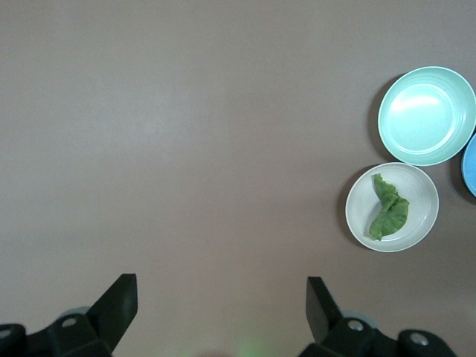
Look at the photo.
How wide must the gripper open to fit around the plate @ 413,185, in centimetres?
19.5cm.
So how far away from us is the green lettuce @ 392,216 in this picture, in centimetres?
62.3cm.
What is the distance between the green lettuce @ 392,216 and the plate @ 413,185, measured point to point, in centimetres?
8.0cm.
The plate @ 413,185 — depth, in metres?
0.617m.
